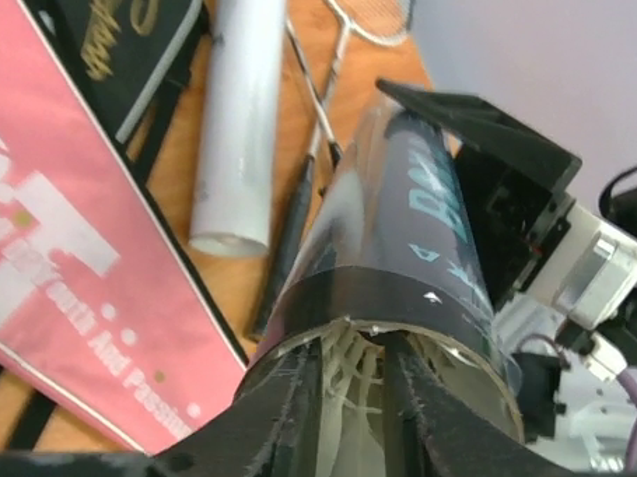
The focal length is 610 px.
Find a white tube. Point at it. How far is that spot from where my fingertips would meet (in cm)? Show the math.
Where the fingertips would meet: at (351, 339), depth ~ 14.9 cm
White tube: at (233, 192), depth ~ 49.5 cm
Forward = object depth - fingertip depth = 49.5 - 14.9 = 34.6 cm
Right of the fingertips ~ -10.0 cm
Down from the fingertips ~ -8.0 cm
Straight-line distance = sqrt(forward**2 + right**2 + down**2) = sqrt(34.6**2 + (-10.0)**2 + (-8.0)**2) = 36.9 cm
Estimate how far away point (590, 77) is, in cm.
77.4
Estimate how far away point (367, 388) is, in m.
0.146
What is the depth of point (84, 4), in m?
0.484
